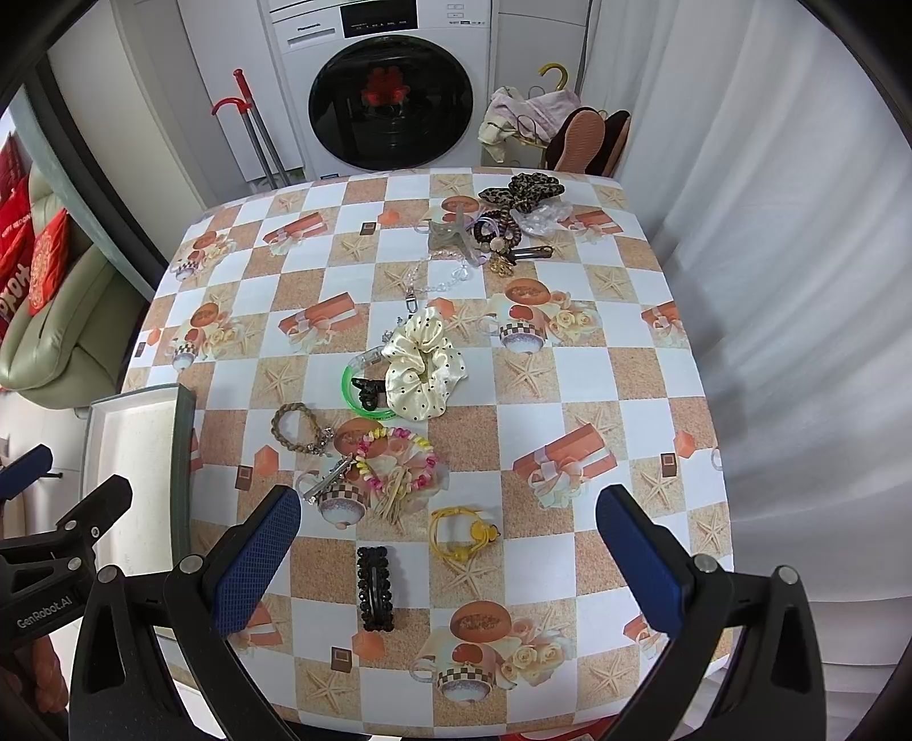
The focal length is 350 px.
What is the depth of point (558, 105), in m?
0.65
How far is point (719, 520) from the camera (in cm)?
27.4
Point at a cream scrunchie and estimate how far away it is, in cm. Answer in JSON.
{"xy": [426, 369], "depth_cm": 32.5}
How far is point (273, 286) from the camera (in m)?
0.40
